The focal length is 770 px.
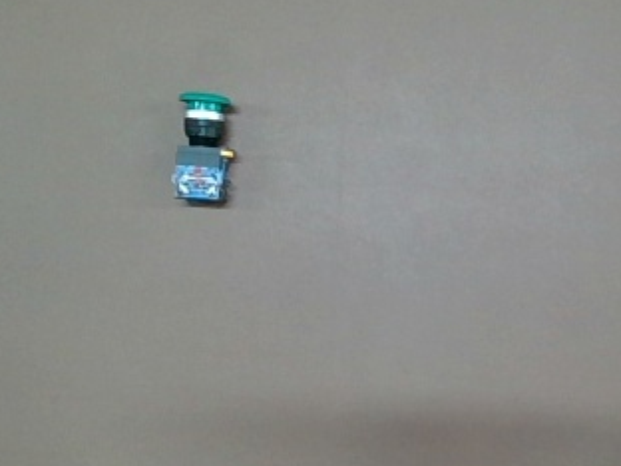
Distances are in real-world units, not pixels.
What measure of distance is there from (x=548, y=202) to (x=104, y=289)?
0.354 metres

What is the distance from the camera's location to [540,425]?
58.0 centimetres

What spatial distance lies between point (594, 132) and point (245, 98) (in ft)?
0.886

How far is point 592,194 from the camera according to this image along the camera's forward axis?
1.915 feet

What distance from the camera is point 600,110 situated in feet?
1.921

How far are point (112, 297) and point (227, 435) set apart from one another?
14.1 centimetres

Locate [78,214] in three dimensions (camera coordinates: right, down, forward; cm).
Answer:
(-17.9, -1.3, 63.3)

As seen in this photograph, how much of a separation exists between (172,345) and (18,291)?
128 millimetres

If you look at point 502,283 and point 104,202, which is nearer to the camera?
point 502,283

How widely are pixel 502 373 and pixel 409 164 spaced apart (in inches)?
7.04

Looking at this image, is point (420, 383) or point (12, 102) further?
point (12, 102)

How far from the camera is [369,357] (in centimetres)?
60.0

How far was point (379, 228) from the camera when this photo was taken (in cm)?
60.3

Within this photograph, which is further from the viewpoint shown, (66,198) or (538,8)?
(66,198)

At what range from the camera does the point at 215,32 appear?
0.625 m

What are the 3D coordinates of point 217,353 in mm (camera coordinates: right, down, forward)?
(-72, 96, 615)

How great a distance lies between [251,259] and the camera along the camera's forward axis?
2.017 ft

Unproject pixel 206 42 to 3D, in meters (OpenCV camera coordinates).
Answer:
(-0.078, -0.144, 0.626)

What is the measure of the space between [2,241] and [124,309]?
10.9cm

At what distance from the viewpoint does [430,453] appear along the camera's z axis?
590 mm

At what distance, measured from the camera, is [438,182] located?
1.965 ft
